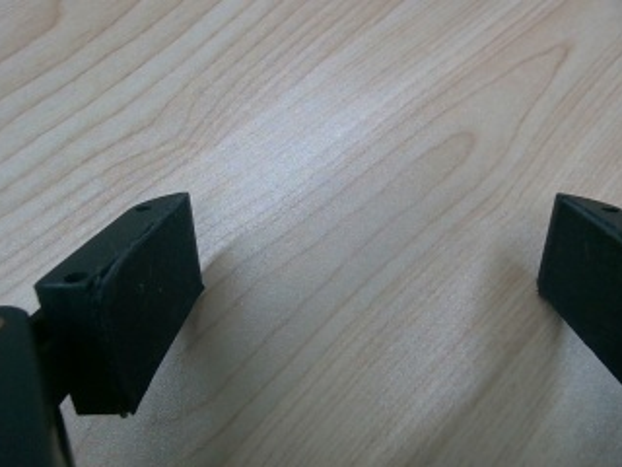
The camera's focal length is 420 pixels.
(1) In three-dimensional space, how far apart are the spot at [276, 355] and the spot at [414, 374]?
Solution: 3.0 cm
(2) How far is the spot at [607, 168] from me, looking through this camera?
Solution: 10.7 cm
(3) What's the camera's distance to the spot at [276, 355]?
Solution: 9.3 cm
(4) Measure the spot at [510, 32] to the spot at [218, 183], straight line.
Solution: 10.2 cm
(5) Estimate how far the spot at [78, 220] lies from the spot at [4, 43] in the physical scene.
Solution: 7.0 cm
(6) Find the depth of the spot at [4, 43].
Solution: 13.5 cm
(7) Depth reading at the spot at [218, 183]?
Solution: 11.1 cm
